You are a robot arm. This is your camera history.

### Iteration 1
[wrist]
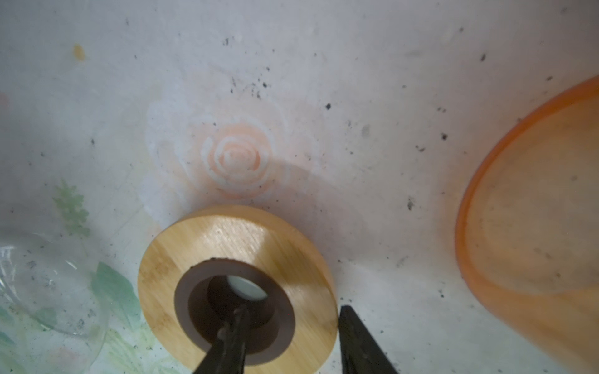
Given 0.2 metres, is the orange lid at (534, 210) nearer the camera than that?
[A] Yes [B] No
[A]
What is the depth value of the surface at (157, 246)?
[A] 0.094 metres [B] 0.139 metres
[A]
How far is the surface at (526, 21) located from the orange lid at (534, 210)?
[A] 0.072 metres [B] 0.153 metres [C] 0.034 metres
[A]
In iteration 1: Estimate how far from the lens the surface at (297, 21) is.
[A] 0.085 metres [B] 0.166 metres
[A]
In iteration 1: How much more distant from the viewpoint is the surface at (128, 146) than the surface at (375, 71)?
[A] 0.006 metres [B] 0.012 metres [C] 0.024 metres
[C]

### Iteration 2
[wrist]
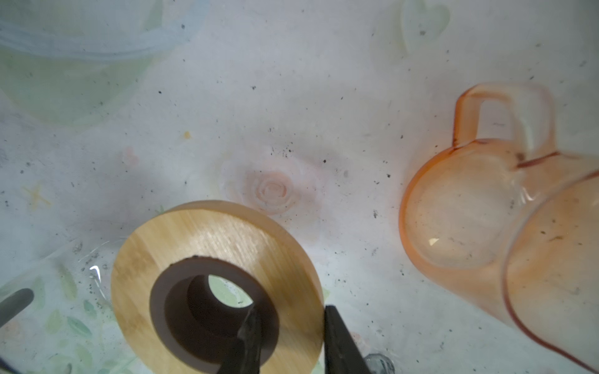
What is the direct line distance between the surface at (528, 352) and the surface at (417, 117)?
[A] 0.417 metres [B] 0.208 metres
[B]
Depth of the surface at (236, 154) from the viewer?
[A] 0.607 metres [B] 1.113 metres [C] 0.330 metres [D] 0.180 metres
[D]
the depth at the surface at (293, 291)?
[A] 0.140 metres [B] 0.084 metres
[B]
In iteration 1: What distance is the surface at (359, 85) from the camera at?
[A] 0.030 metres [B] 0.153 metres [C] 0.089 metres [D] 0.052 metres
[C]
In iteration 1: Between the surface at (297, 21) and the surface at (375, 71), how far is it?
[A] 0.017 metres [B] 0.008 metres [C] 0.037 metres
[C]
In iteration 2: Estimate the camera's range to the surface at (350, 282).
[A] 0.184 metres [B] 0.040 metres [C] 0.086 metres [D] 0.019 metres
[A]
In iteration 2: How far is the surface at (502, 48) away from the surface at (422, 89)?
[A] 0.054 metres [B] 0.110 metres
[A]
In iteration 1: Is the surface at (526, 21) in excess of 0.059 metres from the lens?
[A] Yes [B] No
[A]
